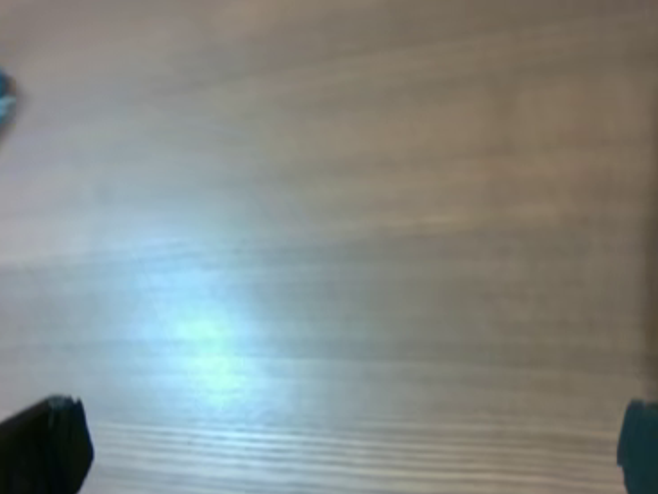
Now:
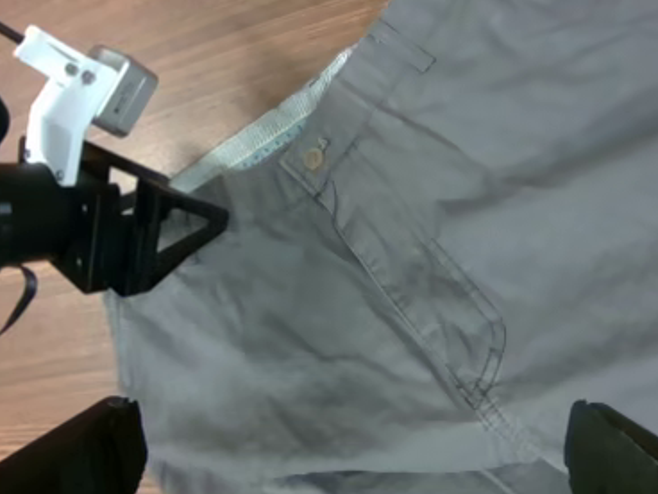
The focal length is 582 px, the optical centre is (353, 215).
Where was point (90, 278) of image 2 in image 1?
moved
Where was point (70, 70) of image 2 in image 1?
moved
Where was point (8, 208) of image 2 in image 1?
moved
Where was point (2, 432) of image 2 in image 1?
out of view
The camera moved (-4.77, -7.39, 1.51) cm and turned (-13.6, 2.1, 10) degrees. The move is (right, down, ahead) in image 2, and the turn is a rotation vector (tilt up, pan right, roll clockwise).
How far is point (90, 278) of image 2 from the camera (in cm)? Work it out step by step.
In image 1: it moved, so can't triangulate
Estimated depth ≈ 31.0 cm
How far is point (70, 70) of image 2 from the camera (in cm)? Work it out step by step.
In image 1: it moved, so can't triangulate
Estimated depth ≈ 30.3 cm
